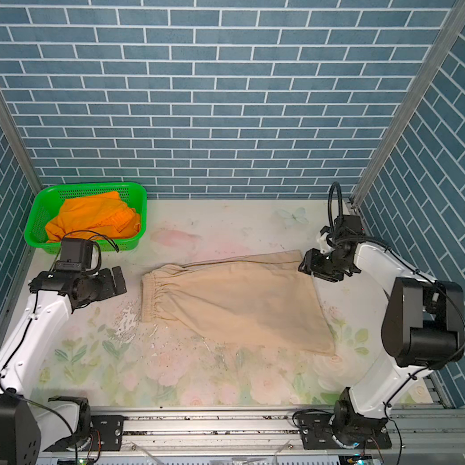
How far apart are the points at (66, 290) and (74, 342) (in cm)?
40.8
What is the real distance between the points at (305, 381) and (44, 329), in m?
0.658
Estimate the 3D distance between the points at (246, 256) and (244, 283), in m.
0.112
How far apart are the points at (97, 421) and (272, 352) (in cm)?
46.6
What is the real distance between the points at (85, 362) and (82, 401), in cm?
20.3
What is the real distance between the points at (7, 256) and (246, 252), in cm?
77.0
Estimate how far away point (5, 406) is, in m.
0.395
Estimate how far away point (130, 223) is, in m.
1.150
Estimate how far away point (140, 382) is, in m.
0.831
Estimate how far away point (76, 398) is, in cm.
67.7
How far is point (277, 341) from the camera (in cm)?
88.0
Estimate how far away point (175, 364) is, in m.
0.861
